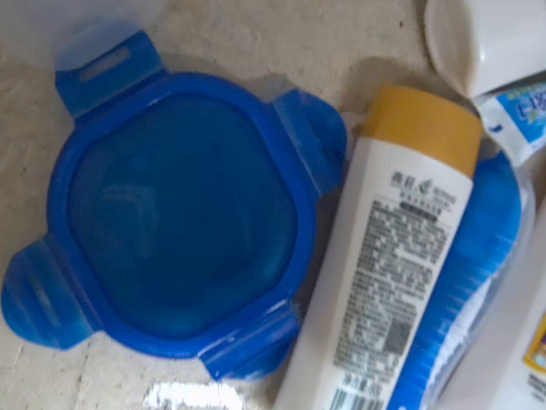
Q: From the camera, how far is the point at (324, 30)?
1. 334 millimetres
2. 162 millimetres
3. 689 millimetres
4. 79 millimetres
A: 2
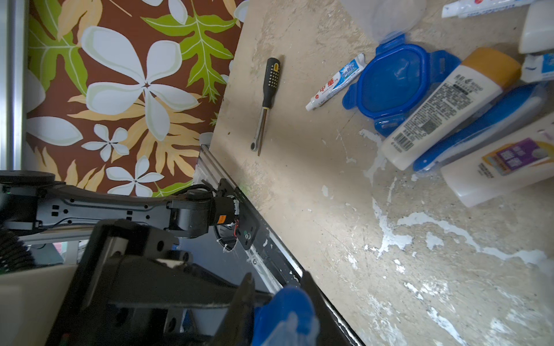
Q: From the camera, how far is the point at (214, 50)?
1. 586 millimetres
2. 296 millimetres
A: 1
